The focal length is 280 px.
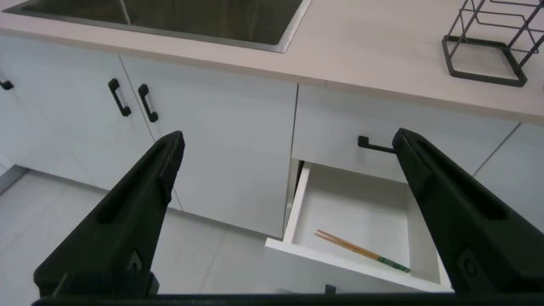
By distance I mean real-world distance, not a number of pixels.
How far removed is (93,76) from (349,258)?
2.467 feet

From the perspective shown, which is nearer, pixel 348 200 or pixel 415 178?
pixel 415 178

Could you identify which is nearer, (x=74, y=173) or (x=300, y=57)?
(x=300, y=57)

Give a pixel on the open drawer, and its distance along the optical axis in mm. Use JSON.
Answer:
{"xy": [357, 212], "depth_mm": 770}

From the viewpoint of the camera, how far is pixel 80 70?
645mm

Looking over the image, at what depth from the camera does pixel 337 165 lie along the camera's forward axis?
0.640m

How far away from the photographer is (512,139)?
0.485 m

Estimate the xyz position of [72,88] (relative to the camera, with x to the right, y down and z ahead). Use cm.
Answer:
(-50.3, -17.5, 69.9)

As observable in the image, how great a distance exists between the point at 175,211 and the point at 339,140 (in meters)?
0.789

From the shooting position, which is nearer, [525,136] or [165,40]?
[525,136]

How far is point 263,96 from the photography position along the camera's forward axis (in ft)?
1.827

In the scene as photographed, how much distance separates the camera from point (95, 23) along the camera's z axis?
0.623 meters

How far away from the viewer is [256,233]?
1.066 metres

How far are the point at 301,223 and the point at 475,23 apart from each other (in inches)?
26.55

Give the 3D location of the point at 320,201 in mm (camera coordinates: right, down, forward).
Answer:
(140, 123, 790)

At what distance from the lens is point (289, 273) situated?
0.586 meters

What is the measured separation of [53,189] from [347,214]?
1208mm

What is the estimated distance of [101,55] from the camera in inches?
23.36
